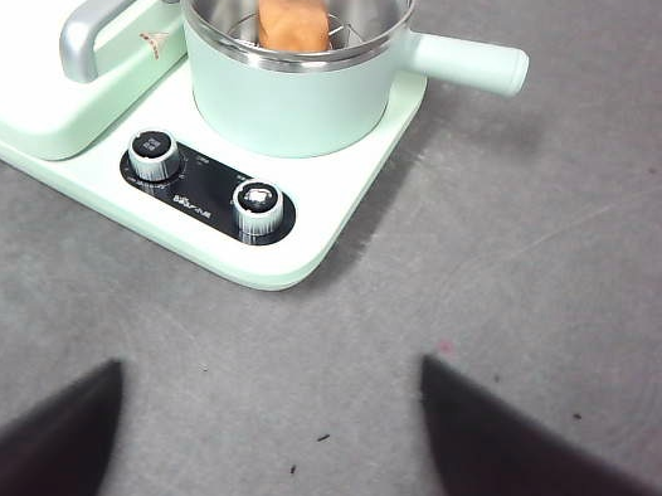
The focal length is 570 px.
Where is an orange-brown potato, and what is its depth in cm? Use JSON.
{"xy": [293, 13], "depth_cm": 37.8}
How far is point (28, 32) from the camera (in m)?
0.425
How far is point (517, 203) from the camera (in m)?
0.458
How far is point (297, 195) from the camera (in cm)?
39.0
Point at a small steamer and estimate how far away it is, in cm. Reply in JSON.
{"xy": [291, 98], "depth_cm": 36.2}
